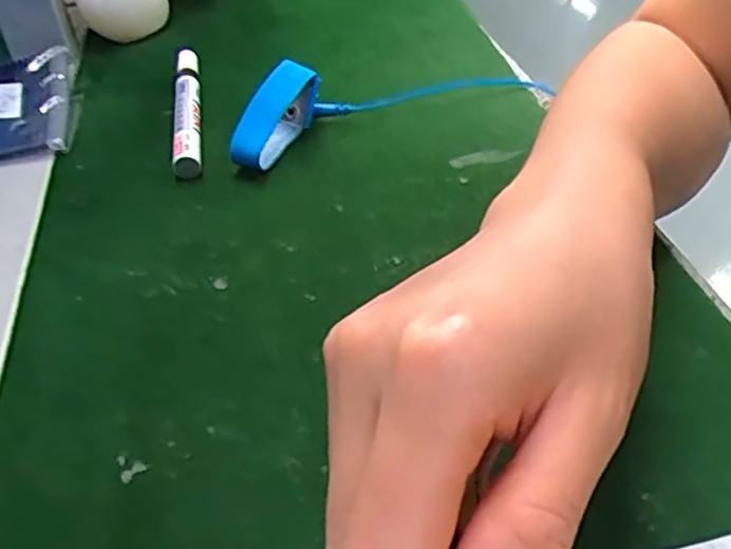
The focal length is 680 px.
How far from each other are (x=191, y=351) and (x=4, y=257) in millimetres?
220

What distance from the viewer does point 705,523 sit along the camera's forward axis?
0.712 ft

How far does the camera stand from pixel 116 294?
0.311 meters

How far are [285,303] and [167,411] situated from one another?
71 millimetres

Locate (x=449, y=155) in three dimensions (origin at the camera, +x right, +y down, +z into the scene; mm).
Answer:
(47, -67, 383)

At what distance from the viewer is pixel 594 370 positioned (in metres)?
0.155

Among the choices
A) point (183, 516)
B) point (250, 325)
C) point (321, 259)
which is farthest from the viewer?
point (321, 259)

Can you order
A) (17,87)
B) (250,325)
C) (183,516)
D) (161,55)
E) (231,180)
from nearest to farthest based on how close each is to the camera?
(183,516) < (250,325) < (231,180) < (17,87) < (161,55)

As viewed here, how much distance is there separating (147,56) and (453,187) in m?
0.269

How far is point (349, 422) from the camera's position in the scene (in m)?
0.155

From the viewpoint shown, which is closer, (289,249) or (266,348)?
(266,348)

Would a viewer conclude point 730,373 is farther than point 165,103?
No

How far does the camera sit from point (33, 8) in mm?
463

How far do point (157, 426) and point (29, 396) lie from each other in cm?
5.4

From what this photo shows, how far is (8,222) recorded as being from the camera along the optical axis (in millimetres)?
418

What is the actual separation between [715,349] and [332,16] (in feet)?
1.243

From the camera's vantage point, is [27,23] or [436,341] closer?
[436,341]

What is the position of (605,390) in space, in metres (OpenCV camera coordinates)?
(0.054, 0.026, 0.155)

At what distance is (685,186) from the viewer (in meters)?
0.322

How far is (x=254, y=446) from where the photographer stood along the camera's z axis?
0.247m

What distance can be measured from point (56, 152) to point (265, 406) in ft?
0.747

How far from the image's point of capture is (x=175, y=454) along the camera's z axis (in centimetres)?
24.6

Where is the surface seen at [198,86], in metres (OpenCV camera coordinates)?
(-0.106, -0.119, 0.432)
